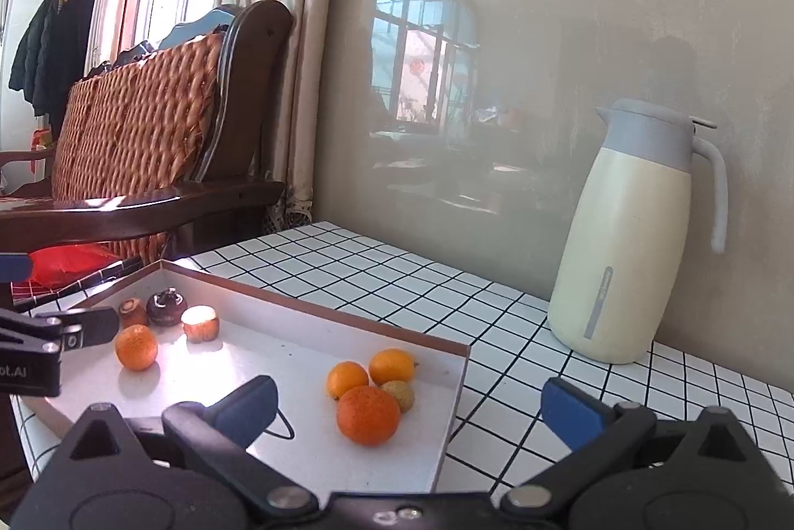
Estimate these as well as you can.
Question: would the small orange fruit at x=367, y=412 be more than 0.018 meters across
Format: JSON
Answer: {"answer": true}

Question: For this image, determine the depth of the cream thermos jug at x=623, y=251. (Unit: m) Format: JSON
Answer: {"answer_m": 0.36}

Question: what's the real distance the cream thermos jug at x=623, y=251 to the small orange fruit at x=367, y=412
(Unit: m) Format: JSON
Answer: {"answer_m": 0.28}

